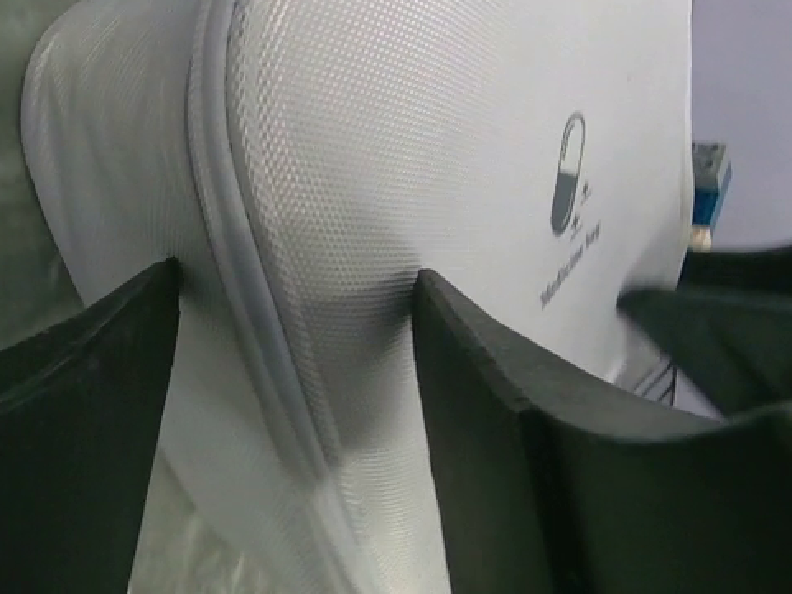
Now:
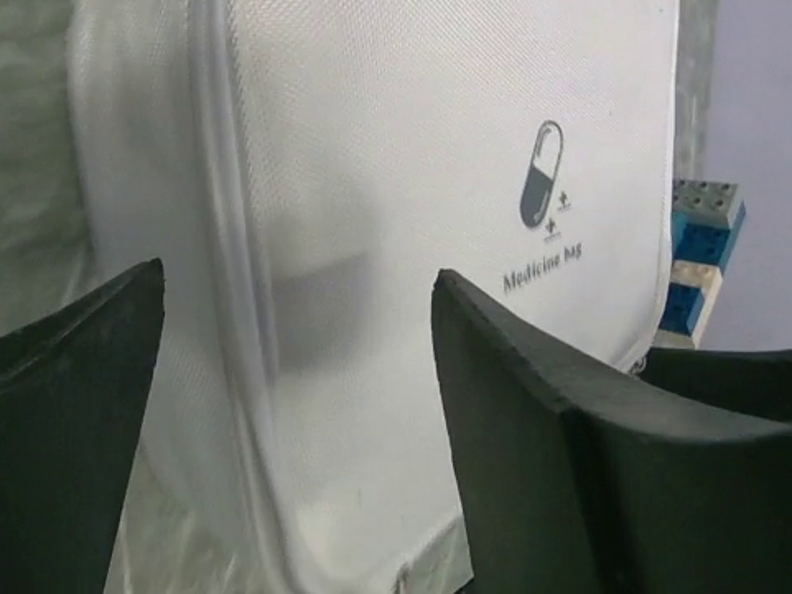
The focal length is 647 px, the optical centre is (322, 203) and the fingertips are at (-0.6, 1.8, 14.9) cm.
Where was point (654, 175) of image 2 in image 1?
[674, 132]
